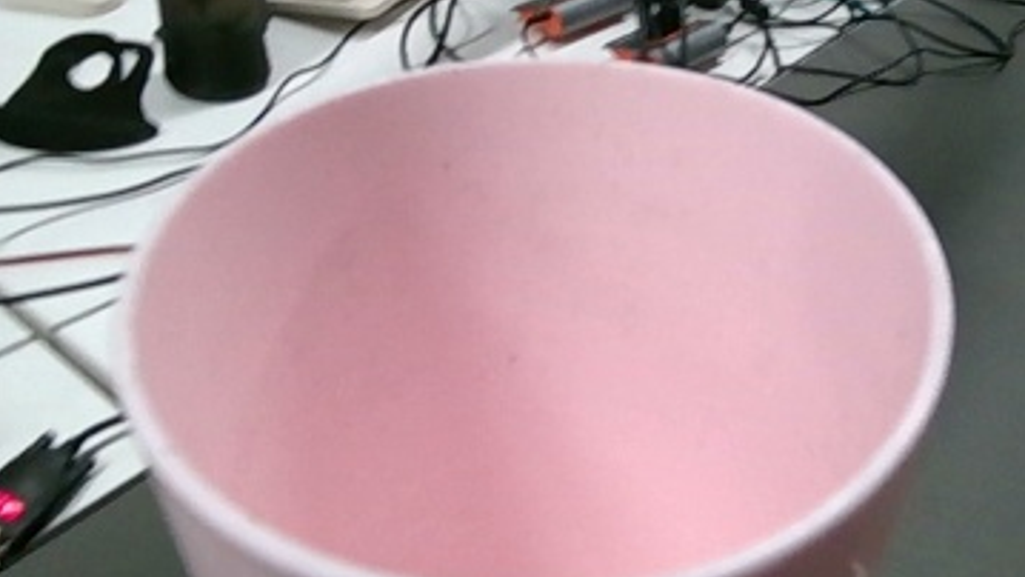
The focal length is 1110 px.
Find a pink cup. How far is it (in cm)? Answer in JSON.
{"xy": [543, 427], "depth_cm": 14.9}
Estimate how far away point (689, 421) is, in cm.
14.4
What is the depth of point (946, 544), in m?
0.545
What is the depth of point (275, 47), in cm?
93.2
